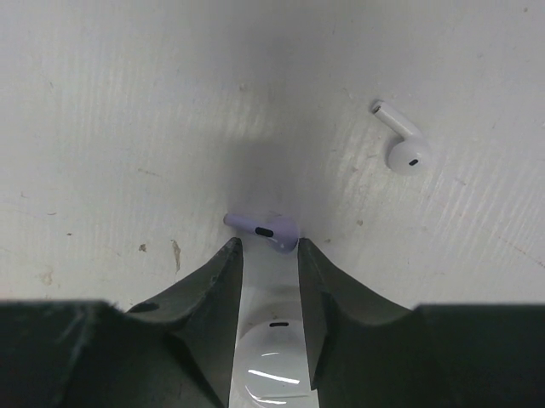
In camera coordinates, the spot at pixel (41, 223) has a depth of 15 centimeters.
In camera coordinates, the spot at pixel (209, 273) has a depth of 10 centimeters.
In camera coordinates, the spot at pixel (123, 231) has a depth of 15 centimeters.
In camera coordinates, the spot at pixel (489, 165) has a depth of 14 centimeters.
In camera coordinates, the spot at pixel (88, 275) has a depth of 16 centimeters.
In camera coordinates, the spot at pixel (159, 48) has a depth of 13 centimeters.
